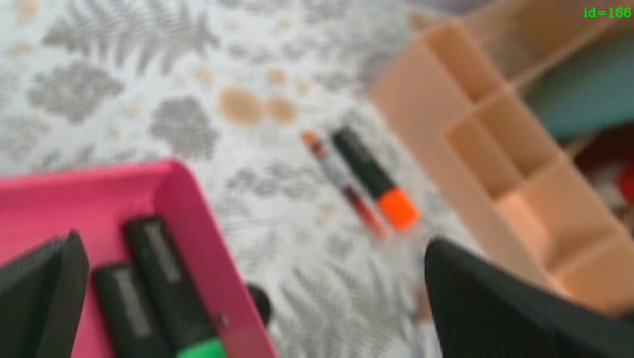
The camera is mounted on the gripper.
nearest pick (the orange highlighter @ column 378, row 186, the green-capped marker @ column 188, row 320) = green-capped marker
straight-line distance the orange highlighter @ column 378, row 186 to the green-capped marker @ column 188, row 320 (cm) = 28.3
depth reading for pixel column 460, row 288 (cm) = 12.5
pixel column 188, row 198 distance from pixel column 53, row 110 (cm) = 19.5
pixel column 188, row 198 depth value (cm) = 29.4
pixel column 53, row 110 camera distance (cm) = 42.2
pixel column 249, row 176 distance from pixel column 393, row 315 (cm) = 16.4
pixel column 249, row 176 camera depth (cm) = 48.2
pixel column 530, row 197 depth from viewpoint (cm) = 57.4
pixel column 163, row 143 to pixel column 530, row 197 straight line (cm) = 34.7
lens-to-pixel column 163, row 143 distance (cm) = 45.7
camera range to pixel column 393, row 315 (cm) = 48.9
